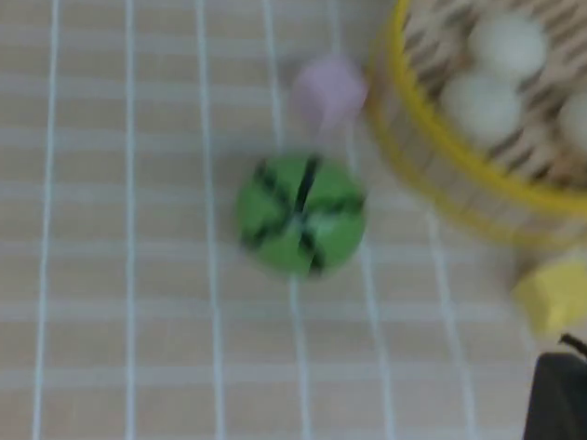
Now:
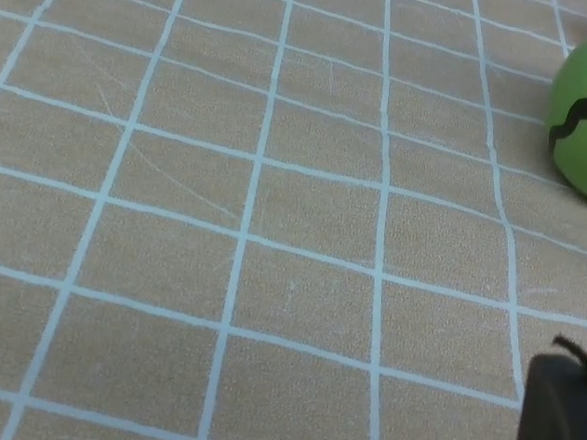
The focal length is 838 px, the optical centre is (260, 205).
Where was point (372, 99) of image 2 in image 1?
[121, 224]
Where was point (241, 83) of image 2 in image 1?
[23, 247]
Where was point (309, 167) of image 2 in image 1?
[77, 311]
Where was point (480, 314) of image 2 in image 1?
[193, 394]
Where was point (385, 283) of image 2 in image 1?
[132, 390]
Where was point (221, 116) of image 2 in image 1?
[13, 286]
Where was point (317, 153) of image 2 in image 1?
[83, 295]
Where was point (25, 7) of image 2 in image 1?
out of view
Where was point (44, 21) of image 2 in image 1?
out of view
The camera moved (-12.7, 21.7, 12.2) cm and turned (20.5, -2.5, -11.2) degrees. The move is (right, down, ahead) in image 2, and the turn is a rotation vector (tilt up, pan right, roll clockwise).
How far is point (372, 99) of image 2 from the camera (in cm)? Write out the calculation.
Match in image 1: (121, 224)
Lens distortion: small
With the camera's turn undone = (121, 224) rotated by (-20.5, 2.5, 11.2) degrees = (118, 510)
Disparity in y = 510 − 99 = 411 px
Pixels from centre = 510 − 205 = 305 px
Depth = (focal length × move down − pixels from centre × move ahead) / disparity = (838 × 21.7 − 305 × 12.2) / 411 = (18184.6 − 3721) / 411 = 14463.6 / 411 = 35.2 cm
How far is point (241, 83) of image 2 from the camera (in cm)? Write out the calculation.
Match in image 1: (23, 247)
Lens distortion: small
With the camera's turn undone = (23, 247) rotated by (-20.5, 2.5, 11.2) degrees = (11, 514)
Disparity in y = 514 − 83 = 431 px
Pixels from centre = 514 − 205 = 309 px
Depth = (focal length × move down − pixels from centre × move ahead) / disparity = (838 × 21.7 − 309 × 12.2) / 431 = (18184.6 − 3769.8) / 431 = 14414.8 / 431 = 33.4 cm
